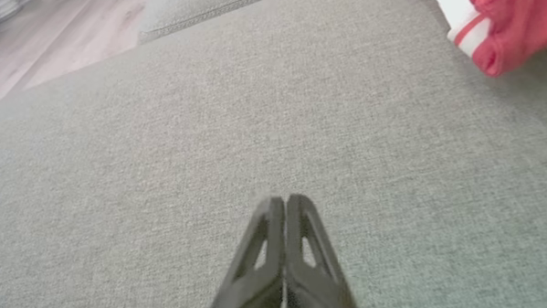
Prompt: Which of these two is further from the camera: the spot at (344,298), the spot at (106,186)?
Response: the spot at (106,186)

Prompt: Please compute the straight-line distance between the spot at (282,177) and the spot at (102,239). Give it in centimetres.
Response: 9 cm

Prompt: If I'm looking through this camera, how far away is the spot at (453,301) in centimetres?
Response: 15 cm

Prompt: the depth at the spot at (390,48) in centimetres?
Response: 26 cm

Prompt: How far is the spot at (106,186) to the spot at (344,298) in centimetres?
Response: 21 cm

